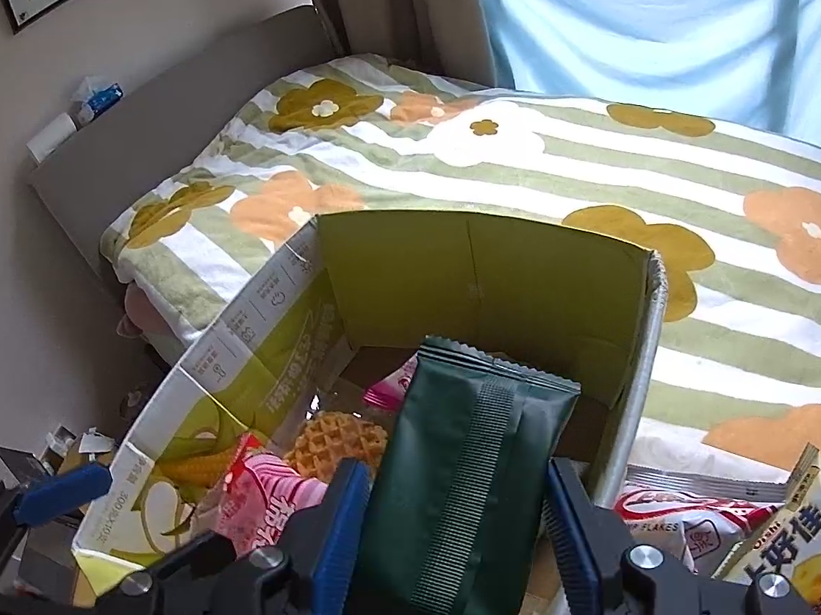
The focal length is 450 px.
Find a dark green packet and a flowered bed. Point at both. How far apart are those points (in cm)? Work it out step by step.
Dark green packet: pixel (466, 503), depth ≈ 10.0 cm
Flowered bed: pixel (598, 150), depth ≈ 79.3 cm
Gap across the image ≈ 52.5 cm
Depth gap = 79.3 - 10.0 = 69.3 cm
Total distance = √(gap across the image² + depth gap²) = √(52.5² + 69.3²) = 86.9 cm
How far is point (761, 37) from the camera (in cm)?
74.5
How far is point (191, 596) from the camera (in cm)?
6.5
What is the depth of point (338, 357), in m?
0.363
